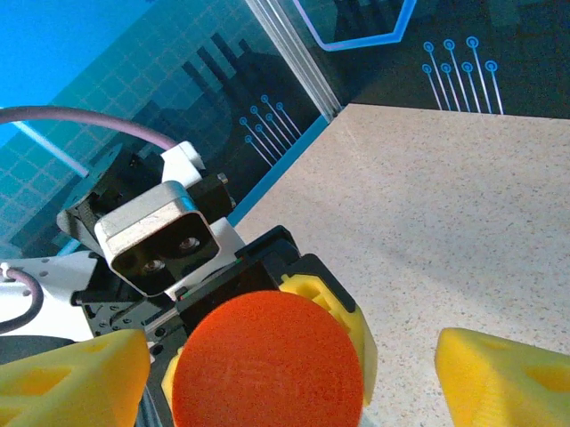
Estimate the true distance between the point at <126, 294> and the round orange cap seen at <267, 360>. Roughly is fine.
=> ~0.21 metres
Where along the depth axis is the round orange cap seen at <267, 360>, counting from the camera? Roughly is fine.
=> 0.09 metres or so.
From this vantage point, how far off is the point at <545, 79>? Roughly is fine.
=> The depth is 0.44 metres.
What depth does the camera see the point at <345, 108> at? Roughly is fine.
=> It's 0.83 metres away.
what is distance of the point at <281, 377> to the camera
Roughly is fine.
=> I'd say 0.08 metres.
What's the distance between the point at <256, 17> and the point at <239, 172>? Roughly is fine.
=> Approximately 0.34 metres.
